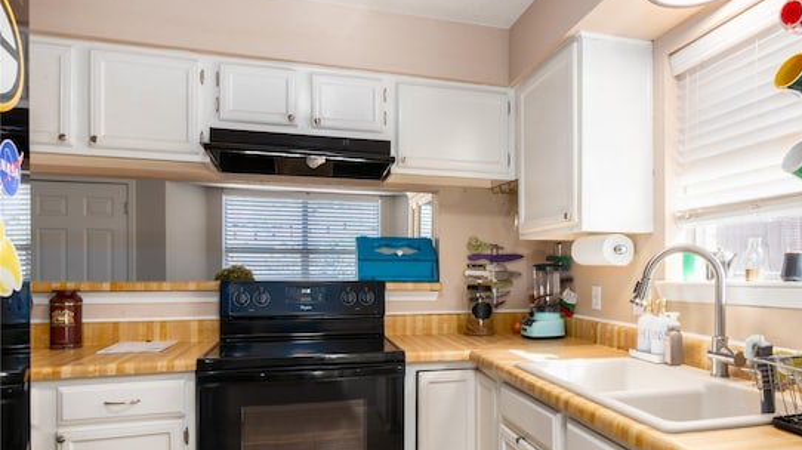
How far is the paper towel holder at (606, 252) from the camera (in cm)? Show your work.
Opposite edges: (571, 250), (635, 250)
Real size: about 25.1 cm
Size in pixels = 635 - 571 = 64 px
Focal length: about 550 px
Depth = focal length * real size / size in pixels = 550 * 25.1 / 64 = 215.7 cm
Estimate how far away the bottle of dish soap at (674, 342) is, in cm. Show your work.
Opposite edges: (672, 312), (673, 365)
Real size: about 18.0 cm
Size in pixels = sqrt((673 - 672)^2 + (365 - 312)^2) = 53 px
Depth = focal length * real size / size in pixels = 550 * 18.0 / 53 = 186.8 cm
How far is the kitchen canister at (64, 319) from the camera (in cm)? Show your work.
Opposite edges: (66, 289), (65, 349)
Real size: about 24.2 cm
Size in pixels = sqrt((66 - 65)^2 + (349 - 289)^2) = 60 px
Depth = focal length * real size / size in pixels = 550 * 24.2 / 60 = 221.8 cm
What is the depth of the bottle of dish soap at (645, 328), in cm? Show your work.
Opposite edges: (647, 303), (643, 352)
Real size: about 17.9 cm
Size in pixels = sqrt((647 - 643)^2 + (352 - 303)^2) = 49 px
Depth = focal length * real size / size in pixels = 550 * 17.9 / 49 = 200.9 cm
